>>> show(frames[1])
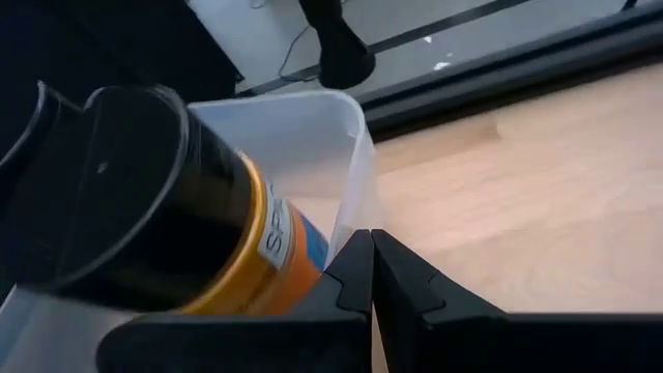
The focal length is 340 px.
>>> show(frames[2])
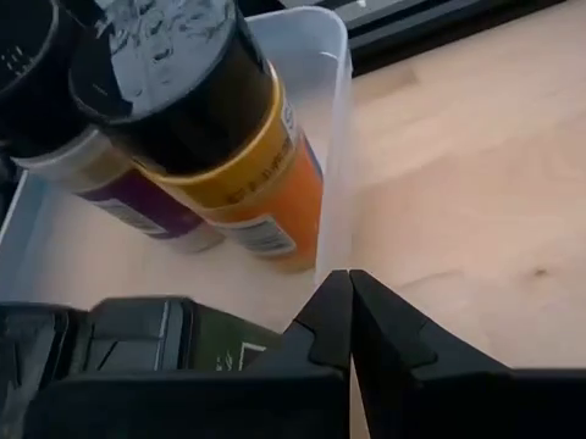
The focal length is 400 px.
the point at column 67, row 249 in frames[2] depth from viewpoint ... 21.0 cm
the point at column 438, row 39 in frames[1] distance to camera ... 137.5 cm
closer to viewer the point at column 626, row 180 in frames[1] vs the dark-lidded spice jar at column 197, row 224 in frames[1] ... the dark-lidded spice jar at column 197, row 224 in frames[1]
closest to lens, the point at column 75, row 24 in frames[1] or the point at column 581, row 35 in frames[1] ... the point at column 581, row 35 in frames[1]
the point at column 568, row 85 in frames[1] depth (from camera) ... 15.5 cm
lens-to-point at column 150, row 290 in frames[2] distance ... 19.0 cm
